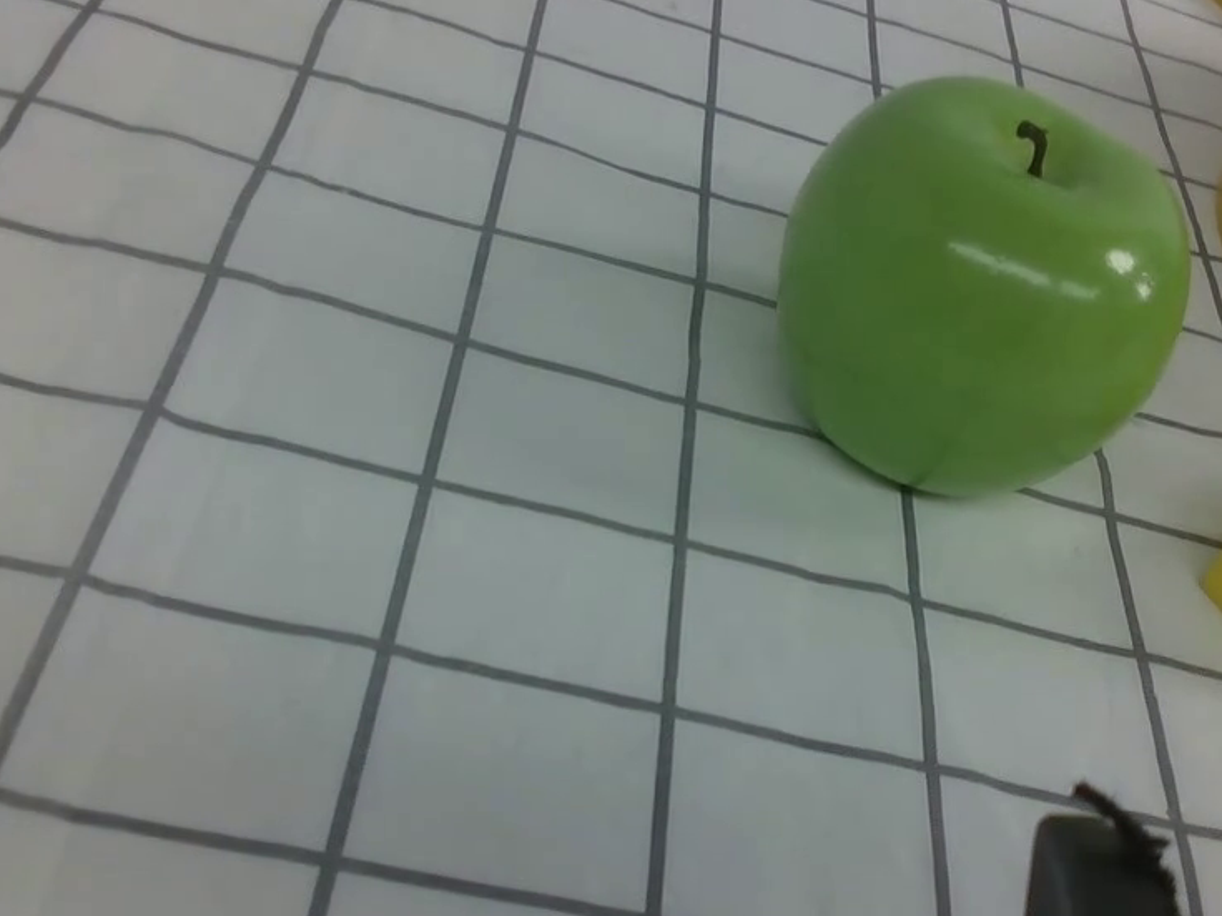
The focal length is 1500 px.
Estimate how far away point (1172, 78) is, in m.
0.492
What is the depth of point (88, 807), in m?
0.208
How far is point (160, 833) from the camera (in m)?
0.209
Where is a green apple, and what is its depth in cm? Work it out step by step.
Position in the image: (983, 260)
Endpoints: (869, 468), (1077, 117)
Apparent size = sqrt((1077 - 869)**2 + (468 - 117)**2) = 408 px
Real size ~ 7.7 cm
Depth = focal length * real size / apparent size = 1500 * 7.7 / 408 = 28.3 cm
